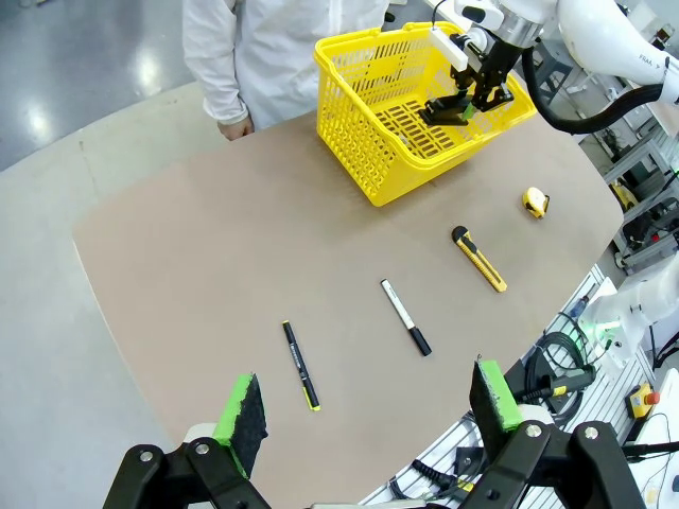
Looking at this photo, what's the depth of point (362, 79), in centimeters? It's about 63.4 cm away.
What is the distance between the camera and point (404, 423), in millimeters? Roughly 531 mm from the viewpoint.
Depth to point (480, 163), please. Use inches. Its depth is about 30.2 in.
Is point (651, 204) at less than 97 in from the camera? Yes
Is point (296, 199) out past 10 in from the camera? Yes
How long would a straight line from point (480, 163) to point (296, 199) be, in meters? About 0.414 m.
